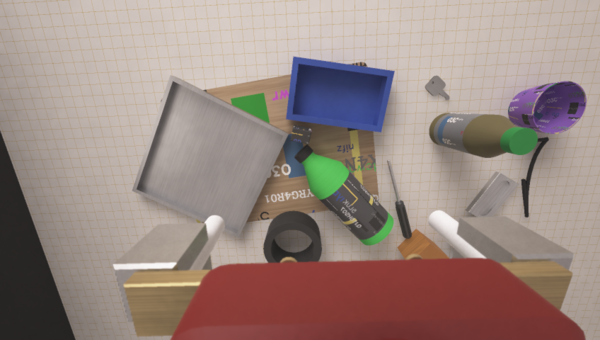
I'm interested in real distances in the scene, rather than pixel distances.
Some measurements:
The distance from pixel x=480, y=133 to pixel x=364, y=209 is 180 millimeters.
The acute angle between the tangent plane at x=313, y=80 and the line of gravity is 90 degrees.
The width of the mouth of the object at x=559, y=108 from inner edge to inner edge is 72 millimeters.
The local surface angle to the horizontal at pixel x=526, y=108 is 86 degrees.
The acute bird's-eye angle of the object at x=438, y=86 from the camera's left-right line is 40 degrees.
